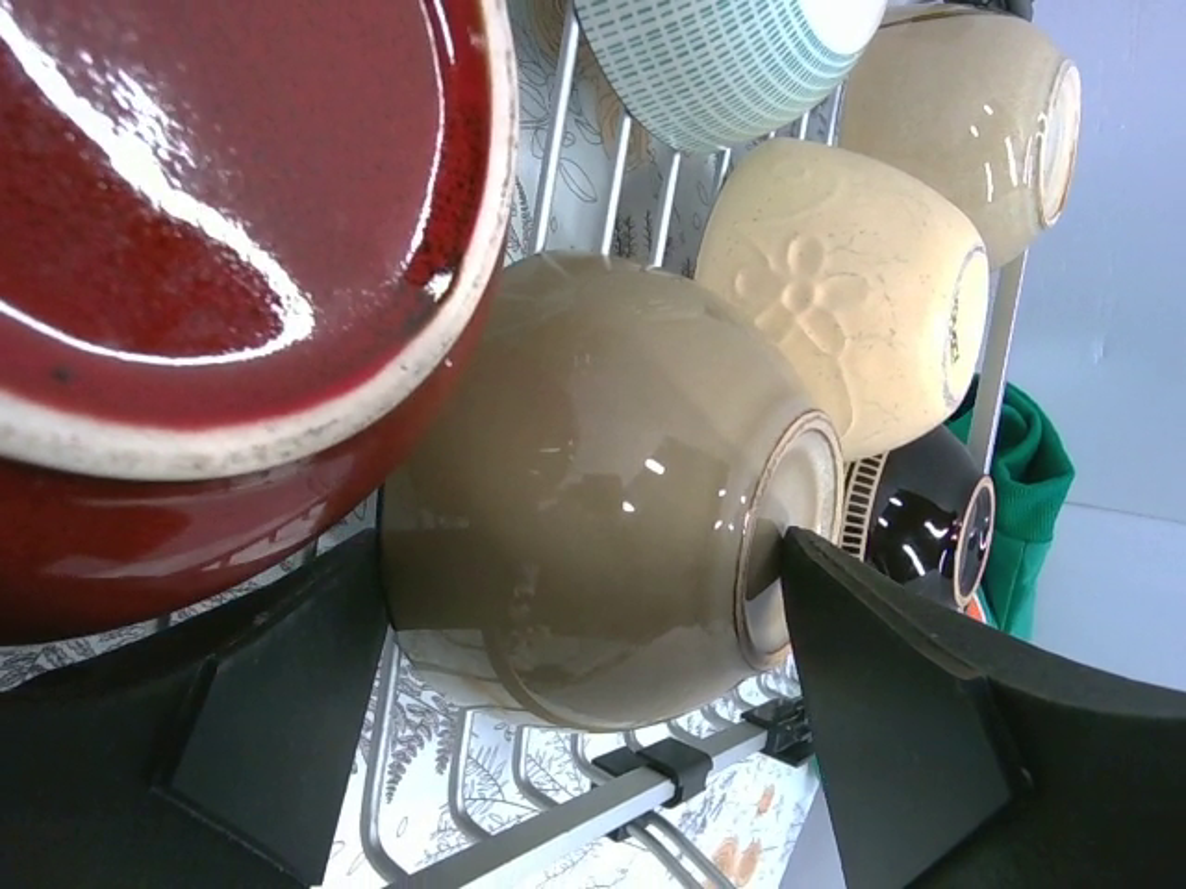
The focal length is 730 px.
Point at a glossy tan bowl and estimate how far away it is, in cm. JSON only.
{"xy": [590, 510], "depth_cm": 11.5}
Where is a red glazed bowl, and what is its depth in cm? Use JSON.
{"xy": [256, 193], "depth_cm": 5.0}
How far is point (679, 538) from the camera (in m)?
0.12
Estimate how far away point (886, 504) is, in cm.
26.4
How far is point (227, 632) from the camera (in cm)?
9.0
